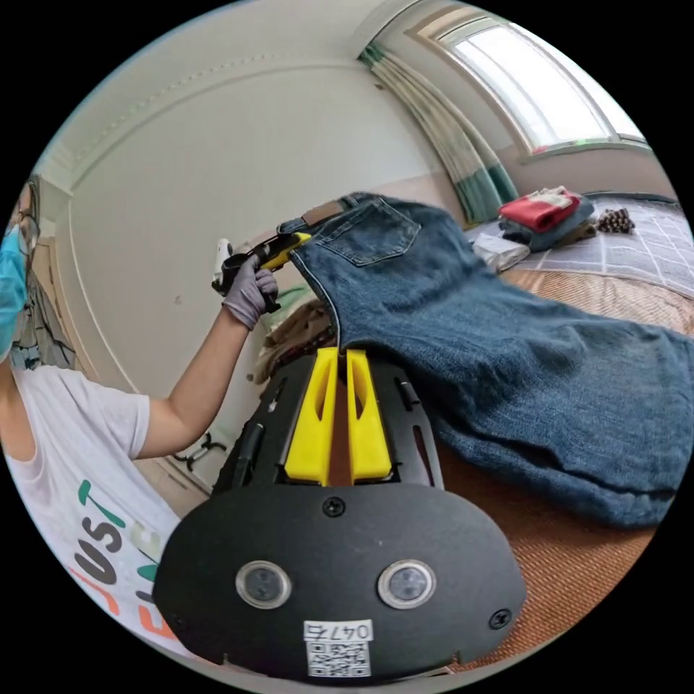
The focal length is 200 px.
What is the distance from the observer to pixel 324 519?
43 mm

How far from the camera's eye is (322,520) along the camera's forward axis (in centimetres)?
4.3
